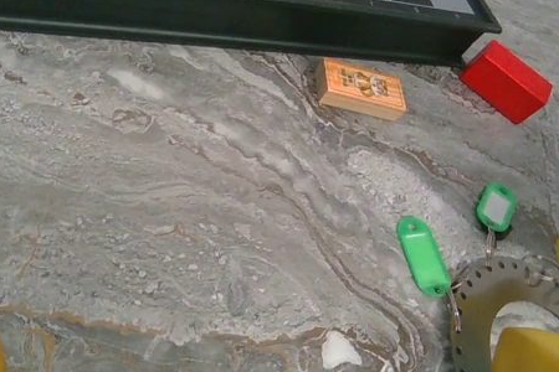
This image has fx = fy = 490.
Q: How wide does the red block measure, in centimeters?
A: about 3.9 cm
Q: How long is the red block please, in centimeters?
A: about 6.1 cm
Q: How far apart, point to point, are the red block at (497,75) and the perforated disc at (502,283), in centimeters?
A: about 16.7 cm
